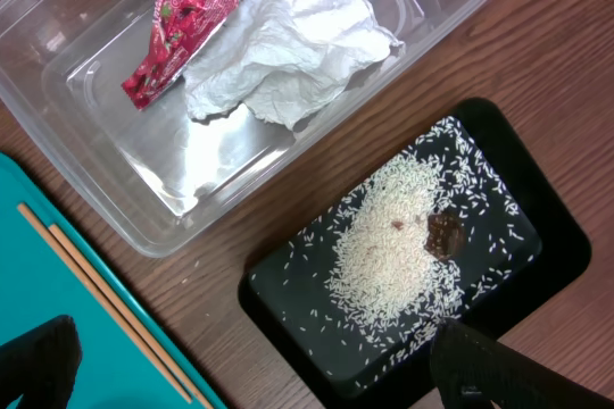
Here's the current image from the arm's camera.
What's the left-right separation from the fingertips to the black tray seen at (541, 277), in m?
0.271m to the right
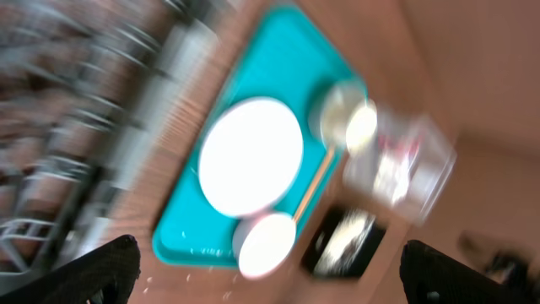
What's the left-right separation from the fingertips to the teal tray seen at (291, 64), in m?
0.032m to the right
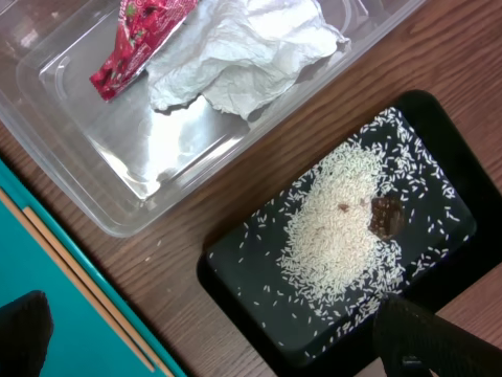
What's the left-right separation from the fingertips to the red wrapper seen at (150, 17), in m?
0.053m to the left
